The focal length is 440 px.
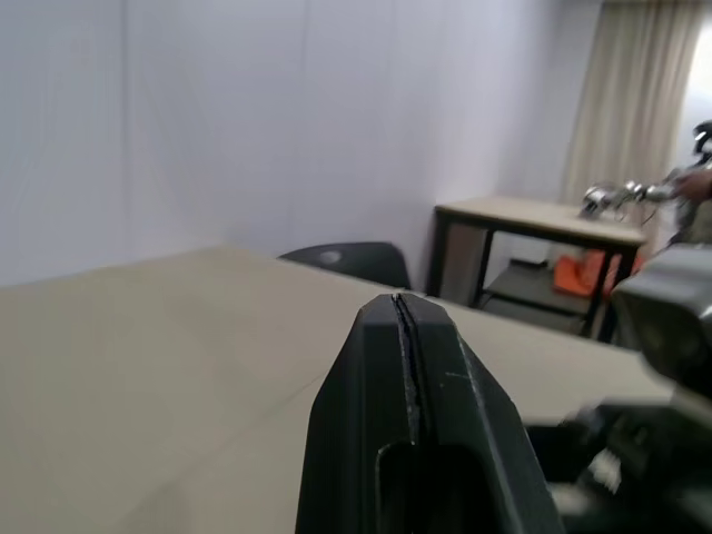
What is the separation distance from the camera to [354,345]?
0.075 m

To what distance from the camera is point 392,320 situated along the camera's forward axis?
7.9cm

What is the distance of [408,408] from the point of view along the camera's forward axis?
62 mm

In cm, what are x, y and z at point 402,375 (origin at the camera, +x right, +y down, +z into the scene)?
(0.7, 1.6, 6.6)

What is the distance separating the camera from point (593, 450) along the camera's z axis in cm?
15.4

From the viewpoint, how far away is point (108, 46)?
52.1 centimetres

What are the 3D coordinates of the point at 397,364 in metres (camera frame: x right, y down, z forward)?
(0.007, 0.015, 0.068)

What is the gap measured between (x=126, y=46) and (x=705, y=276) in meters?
0.629

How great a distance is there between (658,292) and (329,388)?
4.61 inches

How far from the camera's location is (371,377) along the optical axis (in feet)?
0.218

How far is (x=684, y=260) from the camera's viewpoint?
0.138m

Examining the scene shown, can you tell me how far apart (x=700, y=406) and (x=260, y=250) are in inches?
28.71

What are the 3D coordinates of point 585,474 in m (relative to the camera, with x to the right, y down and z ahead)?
(0.083, 0.074, 0.154)

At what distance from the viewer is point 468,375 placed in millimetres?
69

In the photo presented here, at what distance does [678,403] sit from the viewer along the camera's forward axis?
0.154 meters
